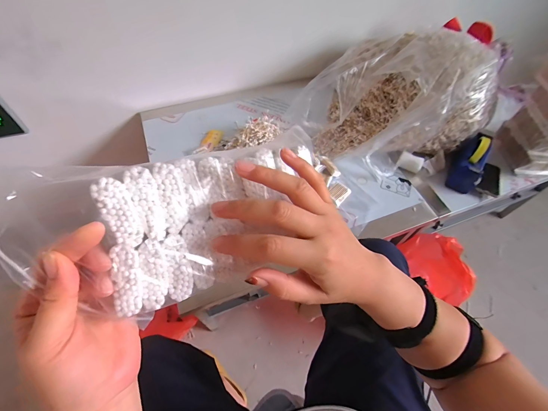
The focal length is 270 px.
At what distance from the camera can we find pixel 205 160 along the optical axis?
0.724ft

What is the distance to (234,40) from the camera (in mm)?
1087

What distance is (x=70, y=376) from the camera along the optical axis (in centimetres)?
16.8

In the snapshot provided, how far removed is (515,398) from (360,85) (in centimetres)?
95.1

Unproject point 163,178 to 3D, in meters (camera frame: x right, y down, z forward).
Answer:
(-0.084, -0.021, 0.205)

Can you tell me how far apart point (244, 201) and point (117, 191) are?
88 millimetres

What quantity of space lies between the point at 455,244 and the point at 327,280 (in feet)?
3.03

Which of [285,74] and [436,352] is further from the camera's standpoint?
[285,74]

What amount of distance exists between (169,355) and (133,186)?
0.53 meters

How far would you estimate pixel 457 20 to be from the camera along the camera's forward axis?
1.07m

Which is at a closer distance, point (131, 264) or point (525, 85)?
point (131, 264)

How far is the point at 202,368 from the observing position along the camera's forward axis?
0.60 m

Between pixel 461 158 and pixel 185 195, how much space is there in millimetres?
998

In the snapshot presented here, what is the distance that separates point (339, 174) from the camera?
2.911 feet

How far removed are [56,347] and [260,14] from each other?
1.21 meters

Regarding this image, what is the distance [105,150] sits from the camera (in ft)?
3.28

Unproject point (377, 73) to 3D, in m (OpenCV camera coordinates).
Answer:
(0.374, -0.477, 0.975)

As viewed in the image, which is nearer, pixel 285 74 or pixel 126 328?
pixel 126 328

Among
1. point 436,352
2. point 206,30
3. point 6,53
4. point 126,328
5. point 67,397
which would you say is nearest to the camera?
point 67,397

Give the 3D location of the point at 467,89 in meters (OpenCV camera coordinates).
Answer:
(0.591, -0.354, 0.823)

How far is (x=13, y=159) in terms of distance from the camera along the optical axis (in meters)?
0.97

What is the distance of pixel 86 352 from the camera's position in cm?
17.9

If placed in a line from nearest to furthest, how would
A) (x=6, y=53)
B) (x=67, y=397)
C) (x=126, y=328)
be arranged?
(x=67, y=397), (x=126, y=328), (x=6, y=53)
